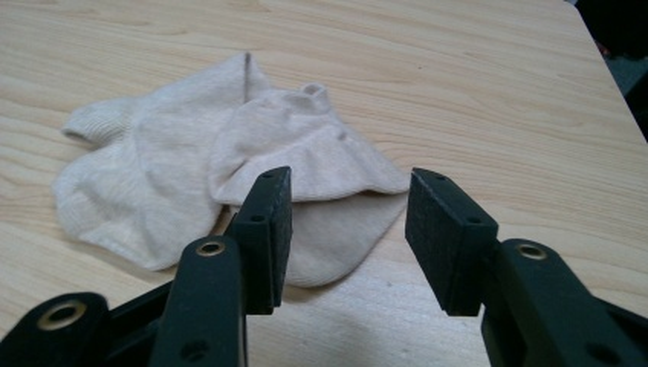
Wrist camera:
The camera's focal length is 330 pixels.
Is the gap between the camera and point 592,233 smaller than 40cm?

yep

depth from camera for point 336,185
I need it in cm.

14.5

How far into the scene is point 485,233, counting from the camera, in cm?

7.1

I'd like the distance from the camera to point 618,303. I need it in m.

0.147

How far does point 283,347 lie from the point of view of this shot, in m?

0.123

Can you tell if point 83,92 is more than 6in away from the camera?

yep

